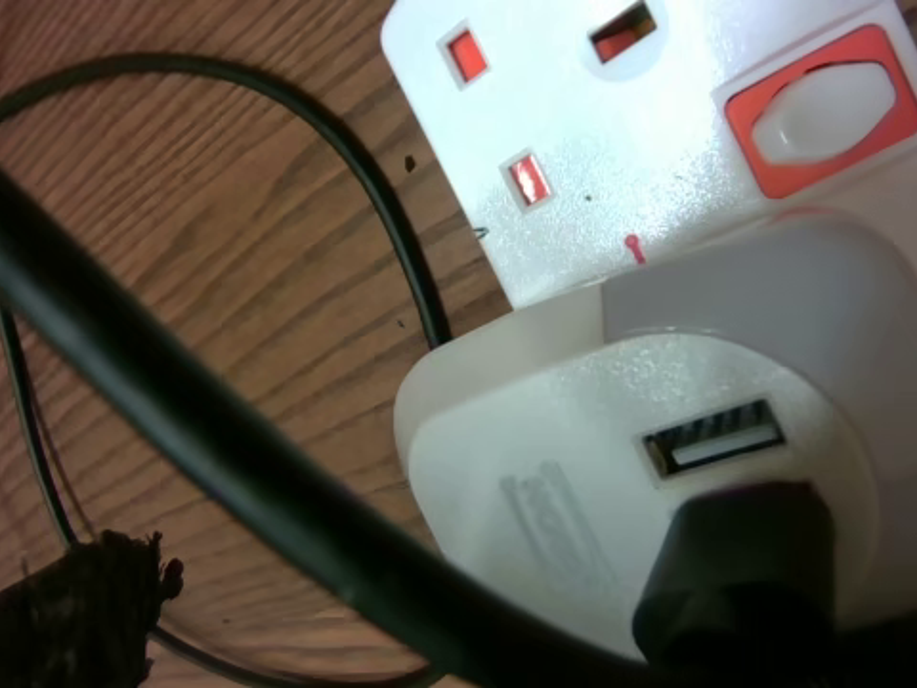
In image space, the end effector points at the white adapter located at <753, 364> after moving up.
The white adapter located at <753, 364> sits 5.9 cm from the camera.
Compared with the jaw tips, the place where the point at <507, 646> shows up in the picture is lower.
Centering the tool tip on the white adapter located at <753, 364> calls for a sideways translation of 2.8 cm right.
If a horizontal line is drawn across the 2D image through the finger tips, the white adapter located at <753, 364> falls above it.
